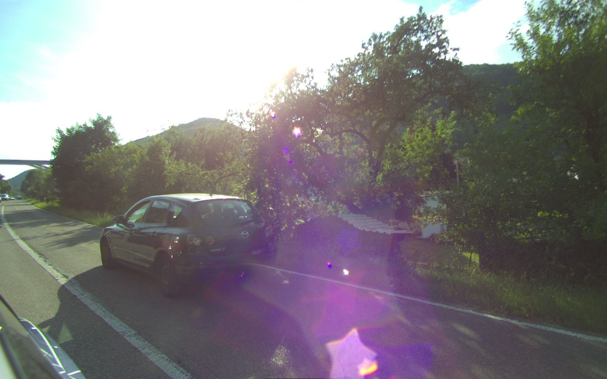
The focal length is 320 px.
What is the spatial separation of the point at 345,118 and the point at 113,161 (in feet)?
71.2

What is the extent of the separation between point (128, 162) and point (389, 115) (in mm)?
22897

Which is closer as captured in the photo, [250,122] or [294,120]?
[294,120]

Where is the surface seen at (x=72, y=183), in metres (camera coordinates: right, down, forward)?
(-19.98, -0.37, 27.81)

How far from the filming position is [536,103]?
554 cm

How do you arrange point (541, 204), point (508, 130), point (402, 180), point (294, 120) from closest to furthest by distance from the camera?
point (541, 204) → point (508, 130) → point (294, 120) → point (402, 180)

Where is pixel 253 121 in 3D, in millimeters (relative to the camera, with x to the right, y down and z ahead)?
(-1781, -2544, 12272)

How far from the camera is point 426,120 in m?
10.5

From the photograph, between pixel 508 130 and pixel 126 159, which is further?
pixel 126 159

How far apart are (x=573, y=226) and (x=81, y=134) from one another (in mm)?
33885

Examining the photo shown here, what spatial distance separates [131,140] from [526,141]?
3322 cm

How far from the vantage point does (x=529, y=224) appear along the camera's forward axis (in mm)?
5387

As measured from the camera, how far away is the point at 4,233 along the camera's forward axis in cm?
1254

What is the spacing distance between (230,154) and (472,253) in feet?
59.9

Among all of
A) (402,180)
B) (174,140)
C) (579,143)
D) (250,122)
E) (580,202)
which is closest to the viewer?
(580,202)

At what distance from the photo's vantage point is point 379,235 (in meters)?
8.06

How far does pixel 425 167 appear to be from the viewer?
11.2 metres

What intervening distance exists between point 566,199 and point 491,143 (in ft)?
5.18

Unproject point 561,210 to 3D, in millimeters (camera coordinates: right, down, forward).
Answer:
(4271, 350, 5132)

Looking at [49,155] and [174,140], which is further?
[49,155]

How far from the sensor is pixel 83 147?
28.3 meters

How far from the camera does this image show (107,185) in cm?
2625

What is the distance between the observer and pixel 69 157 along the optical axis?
27459 mm
